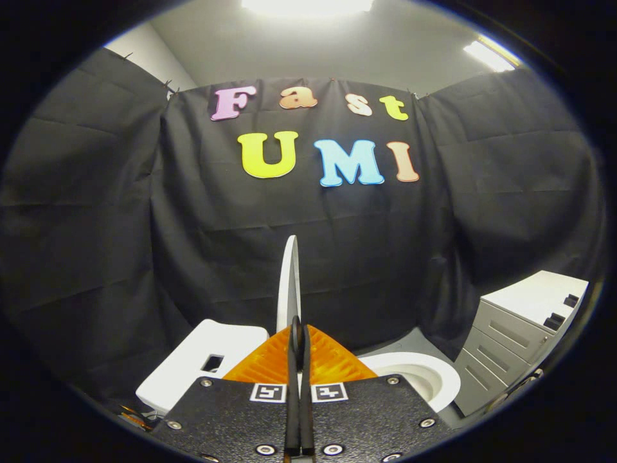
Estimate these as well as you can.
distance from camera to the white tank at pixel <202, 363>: 27.1cm
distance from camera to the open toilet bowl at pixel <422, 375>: 36.6cm
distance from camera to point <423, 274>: 116.2cm
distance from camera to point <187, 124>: 93.5cm
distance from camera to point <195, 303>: 89.4cm
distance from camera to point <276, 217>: 101.5cm
